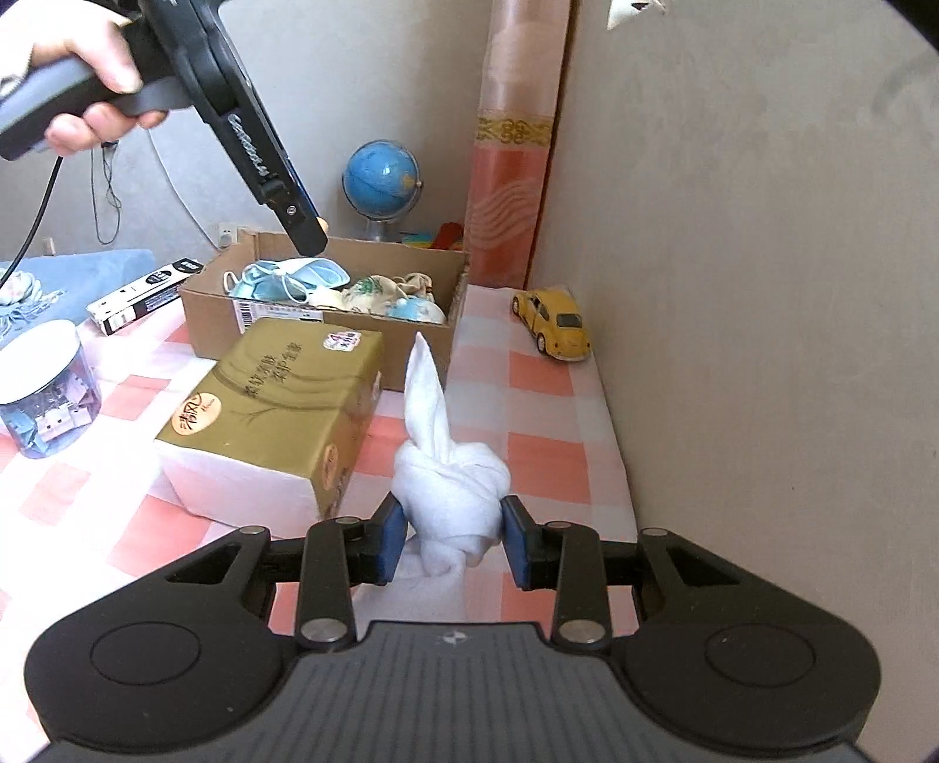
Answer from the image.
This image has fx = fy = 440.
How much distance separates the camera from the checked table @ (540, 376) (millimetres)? Somewhere near 367 mm.
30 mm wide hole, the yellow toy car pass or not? no
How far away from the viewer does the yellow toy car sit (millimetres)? About 384 mm.
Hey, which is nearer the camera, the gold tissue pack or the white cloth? It's the white cloth.
